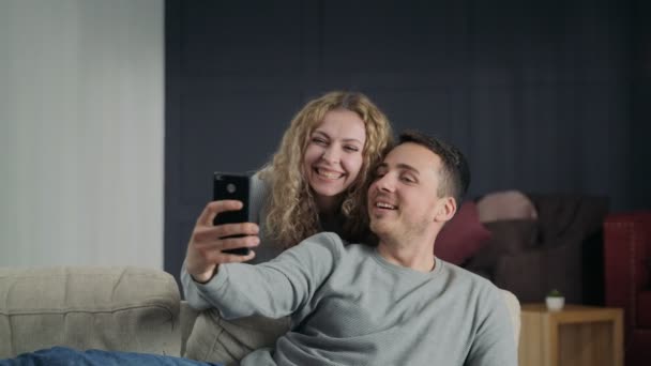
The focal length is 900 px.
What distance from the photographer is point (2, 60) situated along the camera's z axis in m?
3.99

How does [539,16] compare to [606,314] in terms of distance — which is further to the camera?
[539,16]

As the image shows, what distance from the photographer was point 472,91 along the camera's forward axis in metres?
6.00

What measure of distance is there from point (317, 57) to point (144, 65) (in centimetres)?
128

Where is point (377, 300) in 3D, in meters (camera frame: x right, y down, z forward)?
(0.11, 0.25, 1.92)

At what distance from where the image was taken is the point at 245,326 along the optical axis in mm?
1996

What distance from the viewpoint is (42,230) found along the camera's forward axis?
14.4 feet

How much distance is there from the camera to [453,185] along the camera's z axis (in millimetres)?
2107

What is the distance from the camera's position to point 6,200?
4.07m

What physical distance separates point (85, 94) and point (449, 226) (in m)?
2.05

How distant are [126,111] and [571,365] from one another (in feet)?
9.44

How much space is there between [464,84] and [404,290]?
13.9 feet

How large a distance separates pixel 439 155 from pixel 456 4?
419cm

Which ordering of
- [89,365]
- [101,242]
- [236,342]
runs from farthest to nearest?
[101,242], [236,342], [89,365]

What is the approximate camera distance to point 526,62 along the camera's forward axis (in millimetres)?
5922

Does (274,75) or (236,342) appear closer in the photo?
(236,342)

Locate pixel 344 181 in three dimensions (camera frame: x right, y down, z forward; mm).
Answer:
(50, -4, 2385)

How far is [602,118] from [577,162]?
1.05 feet

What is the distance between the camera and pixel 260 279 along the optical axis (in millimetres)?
1767

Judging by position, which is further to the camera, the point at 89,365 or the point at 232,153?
the point at 232,153

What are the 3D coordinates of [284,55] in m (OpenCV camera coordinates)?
(-0.29, -0.90, 6.33)

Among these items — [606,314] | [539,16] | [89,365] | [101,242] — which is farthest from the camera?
[539,16]

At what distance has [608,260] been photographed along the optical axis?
14.6 ft
